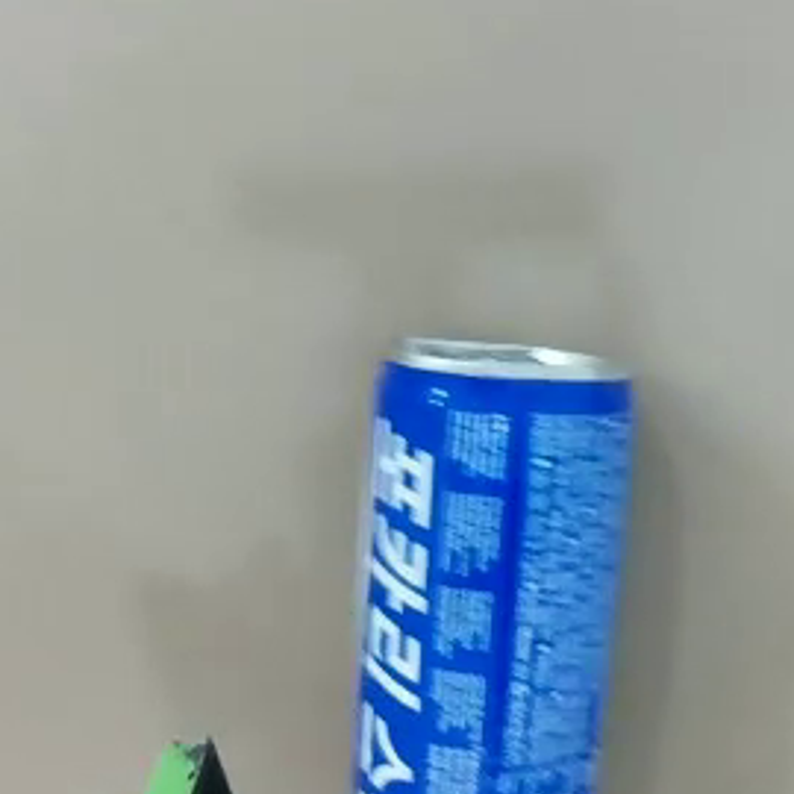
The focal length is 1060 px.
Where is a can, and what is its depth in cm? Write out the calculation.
Pixel: (492, 660)
Edge pixels: (359, 657), (605, 676)
Apparent span = √((605 − 359)² + (676 − 657)²) = 247 px
True span ≈ 4.8 cm
Distance = focal length × true span / apparent span = 1060 × 4.8 / 247 = 20.6 cm
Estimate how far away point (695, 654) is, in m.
0.243
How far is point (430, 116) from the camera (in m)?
0.228
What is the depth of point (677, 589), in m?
0.241
